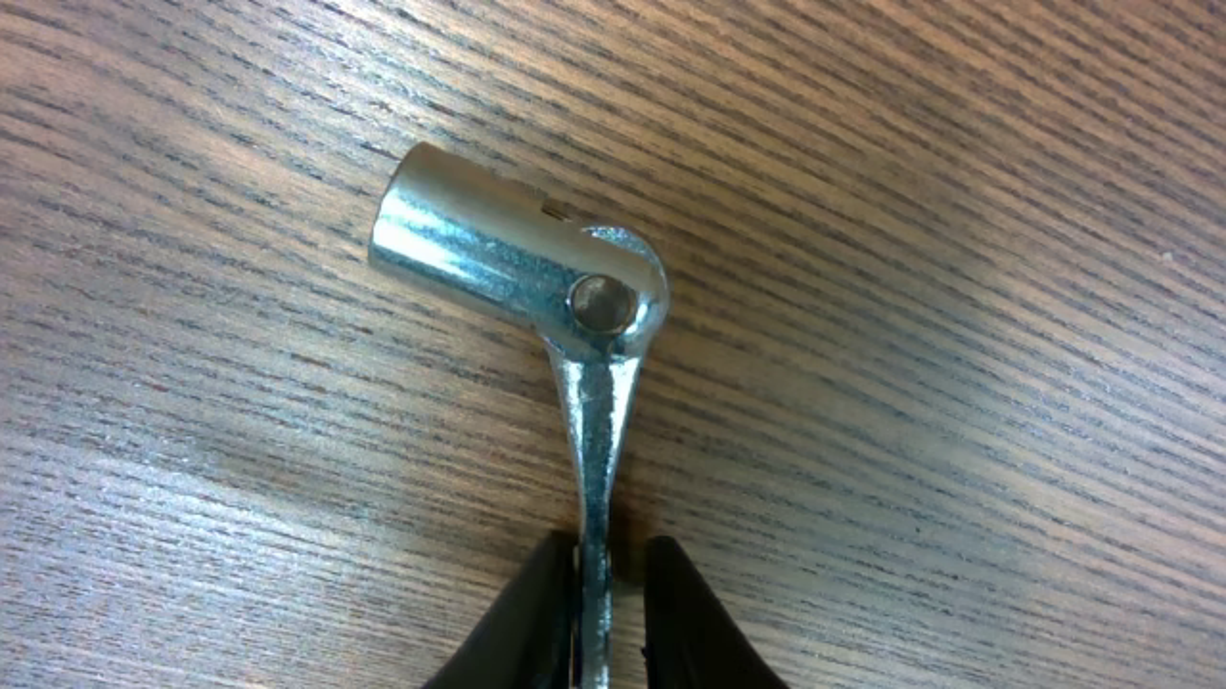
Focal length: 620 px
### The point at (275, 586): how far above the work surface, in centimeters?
0.0 centimeters.

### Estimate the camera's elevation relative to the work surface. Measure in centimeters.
8.6 centimeters.

